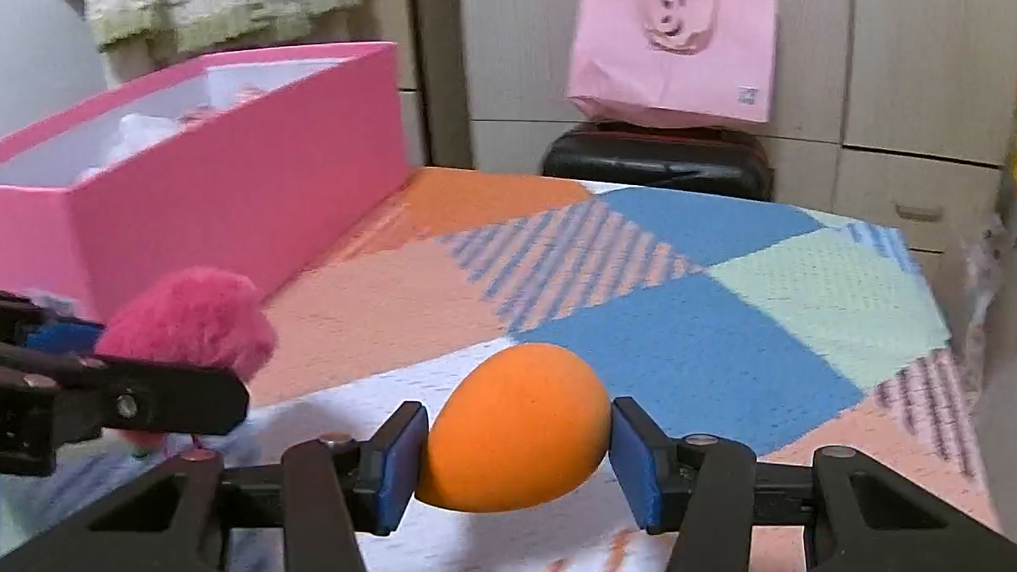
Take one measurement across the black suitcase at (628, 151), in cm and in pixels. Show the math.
Actual span ~ 34.8 cm
Edge pixels: (552, 143), (771, 168)
Span in pixels = sqrt((771 - 552)**2 + (168 - 143)**2) = 220 px
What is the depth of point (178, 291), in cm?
15.1
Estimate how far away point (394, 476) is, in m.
0.11
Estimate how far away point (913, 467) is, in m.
0.20
